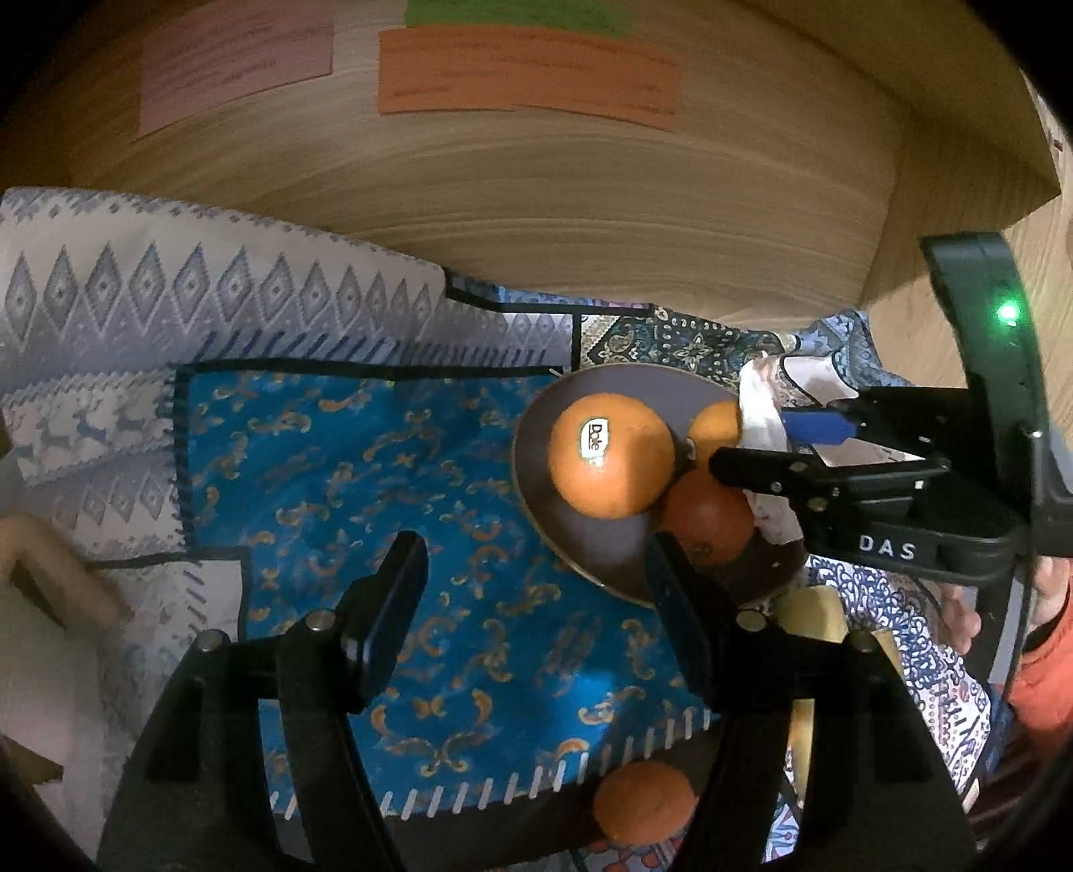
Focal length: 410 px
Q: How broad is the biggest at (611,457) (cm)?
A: Just about 6.5 centimetres.
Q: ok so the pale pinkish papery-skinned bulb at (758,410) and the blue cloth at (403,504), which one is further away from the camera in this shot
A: The blue cloth sits farther back.
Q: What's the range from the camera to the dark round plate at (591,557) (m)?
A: Depth: 0.188 metres.
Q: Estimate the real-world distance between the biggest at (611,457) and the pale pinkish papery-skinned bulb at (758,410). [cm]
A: Around 7.0 centimetres.
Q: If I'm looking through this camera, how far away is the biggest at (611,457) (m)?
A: Roughly 0.187 metres from the viewpoint.
